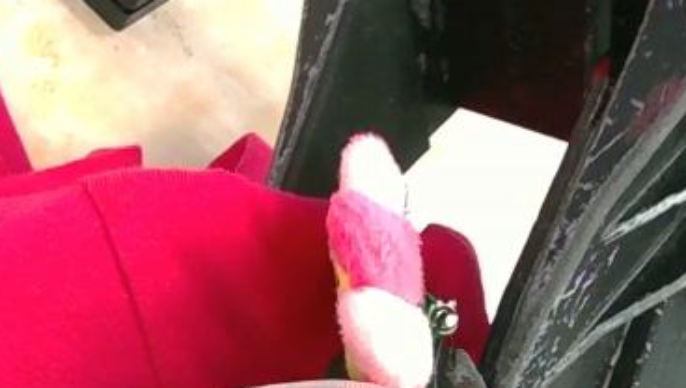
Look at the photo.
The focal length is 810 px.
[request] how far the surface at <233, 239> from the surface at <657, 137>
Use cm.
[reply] The distance is about 7.5 centimeters.
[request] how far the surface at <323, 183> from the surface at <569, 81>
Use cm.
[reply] The distance is about 6.4 centimeters.
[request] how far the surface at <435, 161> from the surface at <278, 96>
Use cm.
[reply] The distance is about 7.3 centimeters.
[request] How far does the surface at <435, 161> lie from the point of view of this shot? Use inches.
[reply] 13.3 inches.
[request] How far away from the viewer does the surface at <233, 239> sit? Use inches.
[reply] Looks like 5.8 inches.
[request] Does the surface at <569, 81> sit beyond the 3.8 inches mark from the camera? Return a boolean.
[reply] True
